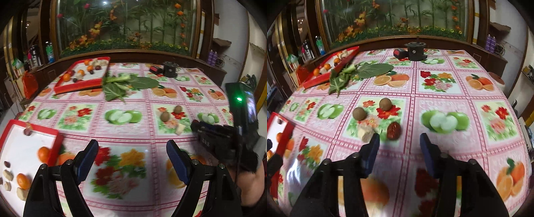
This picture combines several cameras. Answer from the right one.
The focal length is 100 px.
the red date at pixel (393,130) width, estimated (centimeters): 2.1
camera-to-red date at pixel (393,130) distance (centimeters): 13.9
